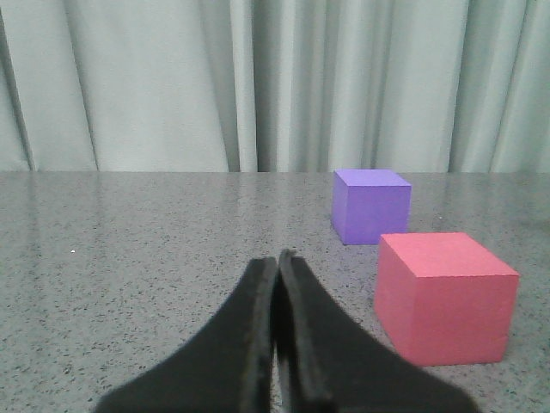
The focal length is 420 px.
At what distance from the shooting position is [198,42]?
604 mm

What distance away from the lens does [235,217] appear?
47.5 cm

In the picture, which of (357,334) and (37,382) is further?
(37,382)

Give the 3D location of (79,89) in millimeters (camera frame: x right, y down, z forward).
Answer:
(-281, -141, 609)

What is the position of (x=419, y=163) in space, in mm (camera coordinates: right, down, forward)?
(233, -39, 683)

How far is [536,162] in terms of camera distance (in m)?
0.700

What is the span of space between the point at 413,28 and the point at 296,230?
381 millimetres

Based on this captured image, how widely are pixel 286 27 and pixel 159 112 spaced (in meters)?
0.223

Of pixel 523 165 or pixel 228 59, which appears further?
pixel 523 165

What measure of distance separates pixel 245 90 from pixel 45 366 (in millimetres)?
459

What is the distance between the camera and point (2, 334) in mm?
270

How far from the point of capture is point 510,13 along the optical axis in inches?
24.10

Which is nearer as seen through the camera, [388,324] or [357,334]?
[357,334]

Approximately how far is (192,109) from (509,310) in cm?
50.2

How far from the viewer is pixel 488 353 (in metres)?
0.250

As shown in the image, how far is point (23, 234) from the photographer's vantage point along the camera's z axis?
0.420 meters

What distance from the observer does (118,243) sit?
402 mm

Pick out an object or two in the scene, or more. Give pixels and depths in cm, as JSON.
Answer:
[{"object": "pale curtain", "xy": [259, 82], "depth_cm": 64.7}, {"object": "pink-red cube", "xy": [447, 297], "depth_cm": 23.6}, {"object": "purple cube", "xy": [369, 206], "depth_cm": 39.8}]
